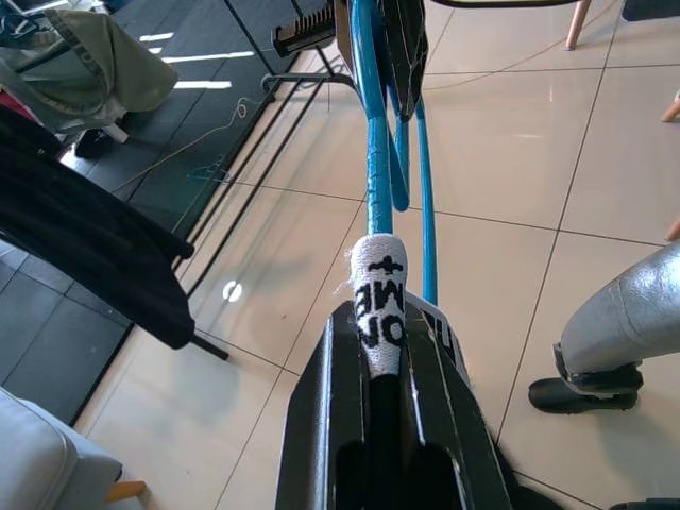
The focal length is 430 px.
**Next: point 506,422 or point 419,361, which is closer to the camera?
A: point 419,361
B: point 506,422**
A

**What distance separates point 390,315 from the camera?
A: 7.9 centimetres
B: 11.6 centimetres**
A

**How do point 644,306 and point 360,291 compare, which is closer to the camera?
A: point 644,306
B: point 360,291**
B

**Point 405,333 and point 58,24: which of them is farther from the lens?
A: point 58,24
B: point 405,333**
A

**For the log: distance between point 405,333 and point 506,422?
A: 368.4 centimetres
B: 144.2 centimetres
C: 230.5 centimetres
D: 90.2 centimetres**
D

